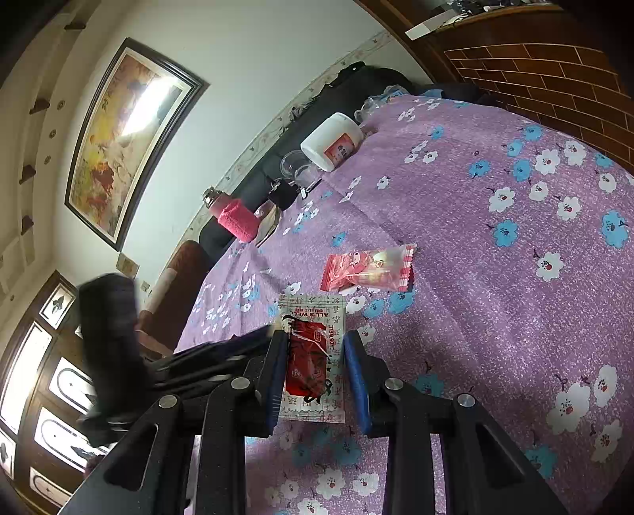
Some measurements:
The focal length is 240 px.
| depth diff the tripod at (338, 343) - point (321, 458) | tripod not visible |
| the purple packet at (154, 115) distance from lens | not in the image |
| estimated depth of point (365, 237) | 25.3cm |
| pink packet (x, y) | (369, 269) |
